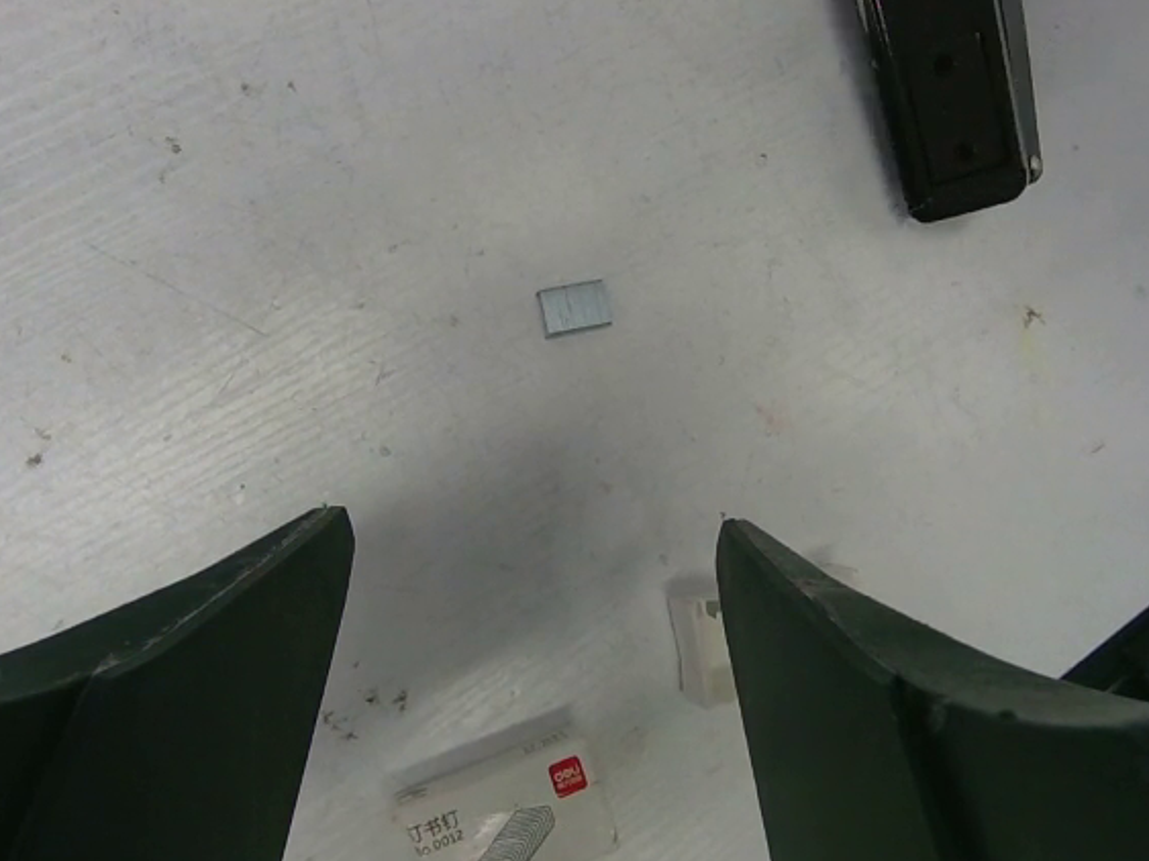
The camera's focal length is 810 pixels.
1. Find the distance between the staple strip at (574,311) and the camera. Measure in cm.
22.2 cm
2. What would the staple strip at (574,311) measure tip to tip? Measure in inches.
0.8 in
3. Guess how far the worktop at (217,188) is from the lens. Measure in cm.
20.4 cm
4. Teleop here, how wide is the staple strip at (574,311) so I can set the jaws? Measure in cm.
1.4 cm
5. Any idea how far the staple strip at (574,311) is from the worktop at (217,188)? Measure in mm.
98 mm
